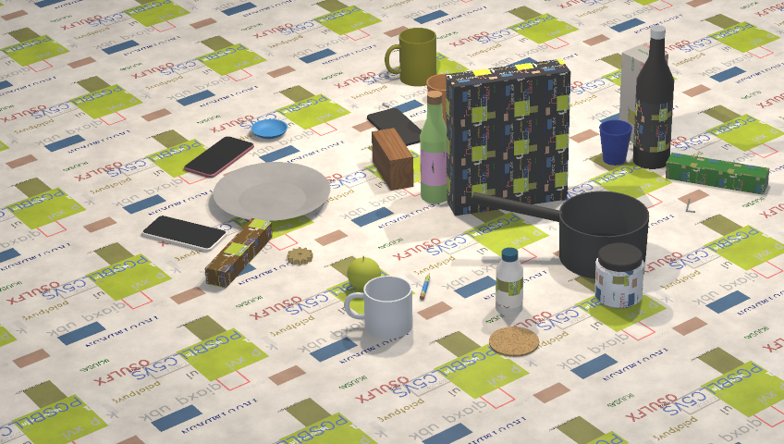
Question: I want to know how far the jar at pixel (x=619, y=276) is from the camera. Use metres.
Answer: about 3.65 meters

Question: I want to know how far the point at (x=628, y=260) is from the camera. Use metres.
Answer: about 3.66 meters

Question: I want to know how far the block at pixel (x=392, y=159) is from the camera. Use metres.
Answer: about 4.05 meters

